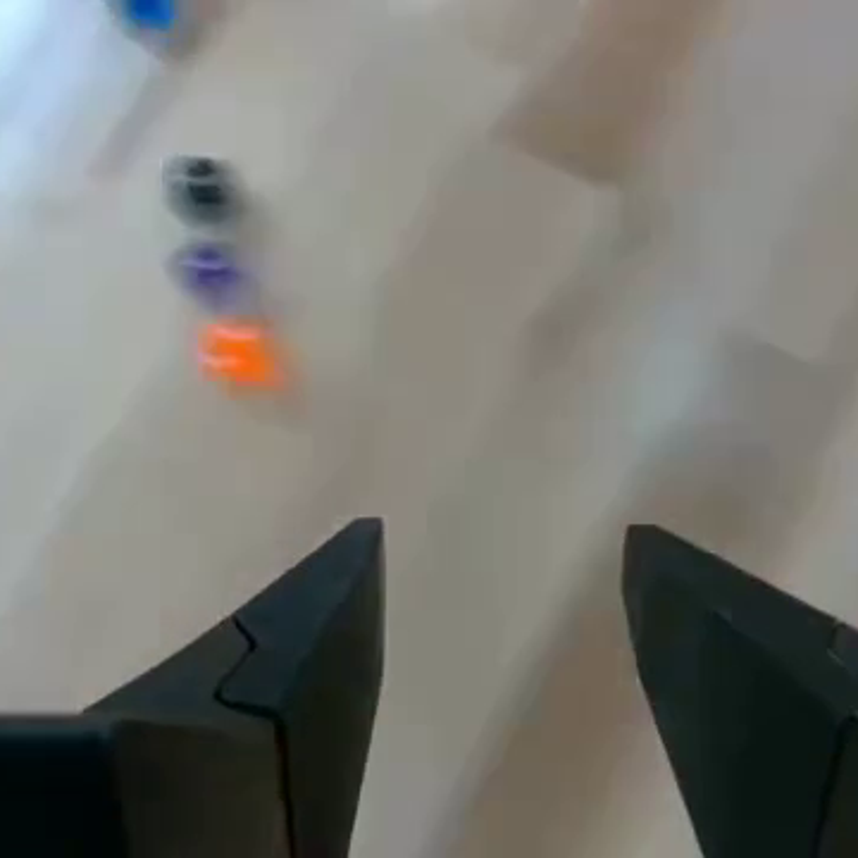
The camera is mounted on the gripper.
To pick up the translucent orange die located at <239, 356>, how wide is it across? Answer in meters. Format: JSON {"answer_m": 0.023}
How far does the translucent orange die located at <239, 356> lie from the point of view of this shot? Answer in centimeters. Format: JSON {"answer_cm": 22.2}
